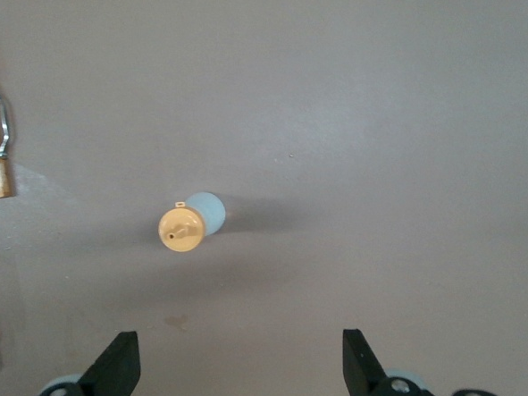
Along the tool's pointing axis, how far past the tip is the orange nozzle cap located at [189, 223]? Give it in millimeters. 250 millimeters
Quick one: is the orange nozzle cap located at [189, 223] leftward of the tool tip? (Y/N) Y
